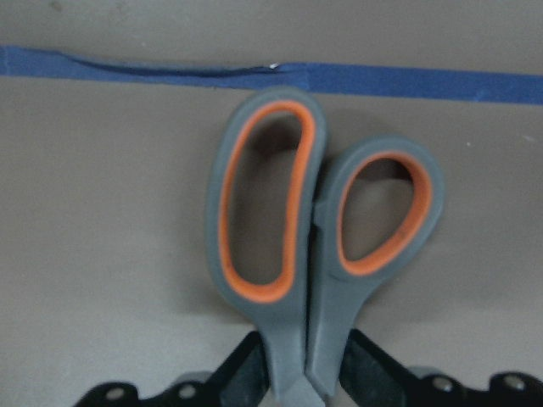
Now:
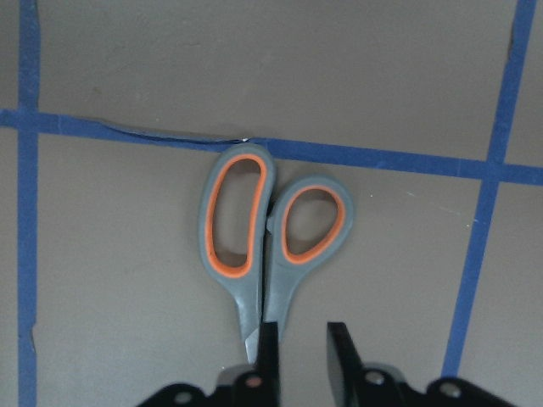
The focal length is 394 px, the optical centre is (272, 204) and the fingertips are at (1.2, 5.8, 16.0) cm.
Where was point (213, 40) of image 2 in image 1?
out of view
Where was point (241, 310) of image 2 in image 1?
[275, 351]
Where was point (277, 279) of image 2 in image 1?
[330, 300]
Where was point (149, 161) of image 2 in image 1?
[135, 109]
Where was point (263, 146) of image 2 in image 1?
[302, 78]
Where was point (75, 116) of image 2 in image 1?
[26, 47]
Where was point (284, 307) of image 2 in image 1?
[341, 343]
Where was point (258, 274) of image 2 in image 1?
[301, 294]
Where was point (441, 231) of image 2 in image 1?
out of view
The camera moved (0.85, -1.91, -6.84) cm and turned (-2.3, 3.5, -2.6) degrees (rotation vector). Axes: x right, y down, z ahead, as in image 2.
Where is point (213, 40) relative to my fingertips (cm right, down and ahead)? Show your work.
Match in image 1: out of view, so can't triangulate
Depth by eye ≈ 19.1 cm
Right of the camera = (x - centre x) * depth / focal length = (213 - 272) * 19.1 / 394 = -2.9 cm
Down from the camera = (y - centre y) * depth / focal length = (40 - 204) * 19.1 / 394 = -8.0 cm
From the fingertips = (right, down, depth) - fingertips = (-2.9, -8.0, 19.1) - (1.2, 5.8, 16.0) = (-4.1, -13.8, 3.1) cm
Between the fingers? no
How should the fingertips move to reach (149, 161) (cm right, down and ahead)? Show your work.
Match in image 1: (135, 109)
Lens distortion: small
Corrected for the turn = (135, 109) rotated by (2.3, -3.5, 2.6) degrees = (111, 83)
Shift in y = 83 - 161 = -78 px
Pixels from centre = 83 - 204 = -121 px
Depth = (focal length * move down - pixels from centre * move ahead) / shift = (394 * (-1.91) - (-121) * (-6.84)) / (-78) = (-752.54 - 827.64) / (-78) = -1580.18 / (-78) = 20.3 cm
Right of the camera = (x - centre x) * depth / focal length = (149 - 272) * 20.3 / 394 = -6.3 cm
Down from the camera = (y - centre y) * depth / focal length = (161 - 204) * 20.3 / 394 = -2.2 cm
From the fingertips = (right, down, depth) - fingertips = (-6.3, -2.2, 20.3) - (1.2, 5.8, 16.0) = (-7.5, -8.0, 4.3) cm
Between the fingers? no
